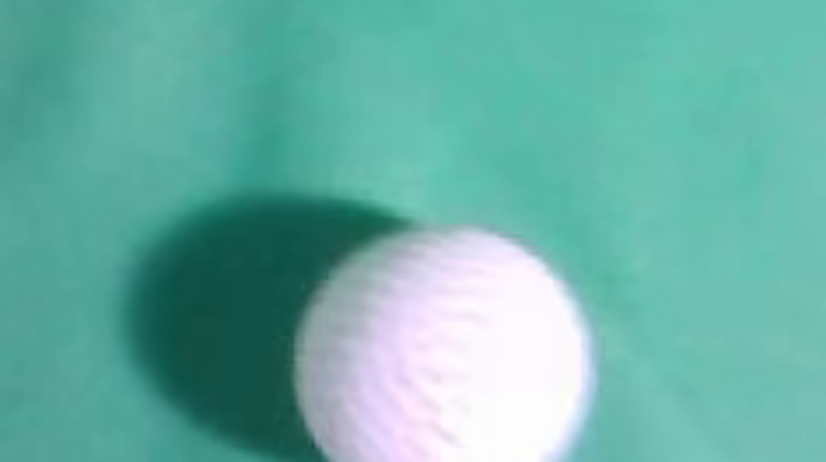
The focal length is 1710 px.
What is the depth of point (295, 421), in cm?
24.3
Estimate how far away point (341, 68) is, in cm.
24.5
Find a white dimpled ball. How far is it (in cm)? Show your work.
Pixel: (439, 344)
Edge pixels: (299, 371), (593, 371)
Size in the image = 593 - 299 = 294 px
Real size ~ 3.8 cm
Distance = focal length * real size / size in the image = 1710 * 3.8 / 294 = 22.1 cm
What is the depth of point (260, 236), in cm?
24.3
